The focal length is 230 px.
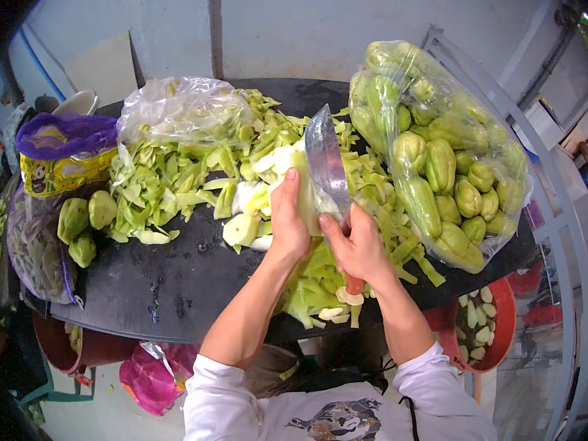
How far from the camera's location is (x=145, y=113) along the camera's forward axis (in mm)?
370

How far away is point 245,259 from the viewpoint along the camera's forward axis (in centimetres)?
39.6

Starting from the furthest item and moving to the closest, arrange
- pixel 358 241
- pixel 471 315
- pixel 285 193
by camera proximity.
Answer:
pixel 471 315 → pixel 358 241 → pixel 285 193

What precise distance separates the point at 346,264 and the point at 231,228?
0.21 metres

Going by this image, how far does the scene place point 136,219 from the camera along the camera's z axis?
0.38 metres

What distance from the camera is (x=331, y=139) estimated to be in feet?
0.87

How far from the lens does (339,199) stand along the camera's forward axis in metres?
0.29

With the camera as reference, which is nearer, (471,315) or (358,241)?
(358,241)

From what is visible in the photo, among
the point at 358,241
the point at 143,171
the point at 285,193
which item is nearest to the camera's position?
the point at 285,193

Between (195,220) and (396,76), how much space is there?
518mm

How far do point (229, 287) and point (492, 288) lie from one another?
1146 mm

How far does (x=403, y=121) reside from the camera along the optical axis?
43.4 centimetres

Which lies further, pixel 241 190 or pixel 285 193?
pixel 241 190

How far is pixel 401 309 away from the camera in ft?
0.97

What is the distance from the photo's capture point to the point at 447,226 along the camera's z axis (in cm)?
38.9

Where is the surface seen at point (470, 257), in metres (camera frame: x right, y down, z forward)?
(0.370, 0.080, 0.365)

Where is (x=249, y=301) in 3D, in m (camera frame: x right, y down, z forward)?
(-0.060, 0.107, 0.280)

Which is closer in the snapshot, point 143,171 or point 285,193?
point 285,193

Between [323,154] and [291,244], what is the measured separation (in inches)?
4.61

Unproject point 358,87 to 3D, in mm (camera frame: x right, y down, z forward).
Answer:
(146, -310, 441)

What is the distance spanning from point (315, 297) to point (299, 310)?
0.03 meters

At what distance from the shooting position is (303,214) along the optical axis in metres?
0.28

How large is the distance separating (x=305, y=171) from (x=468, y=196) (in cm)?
39.4
